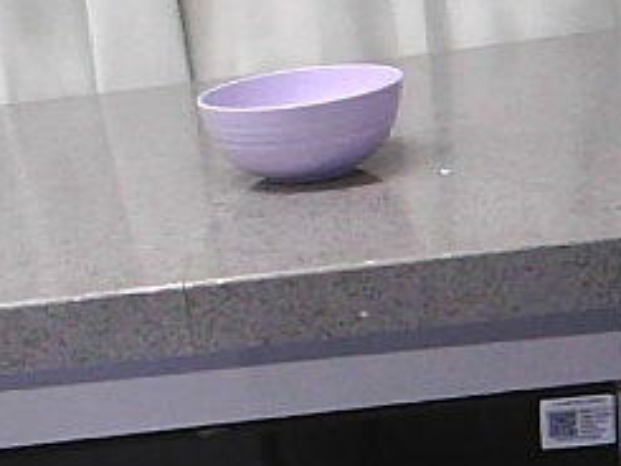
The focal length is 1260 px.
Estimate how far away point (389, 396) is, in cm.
68.7
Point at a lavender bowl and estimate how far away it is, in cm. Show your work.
Pixel: (300, 125)
Opposite edges: (212, 136), (396, 113)
Size in the image = sqrt((396 - 212)^2 + (136 - 113)^2) = 185 px
Physical size: about 11.5 cm
Depth = focal length * physical size / size in the image = 1260 * 11.5 / 185 = 78.3 cm
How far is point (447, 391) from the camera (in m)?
0.685
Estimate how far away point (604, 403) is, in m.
0.687
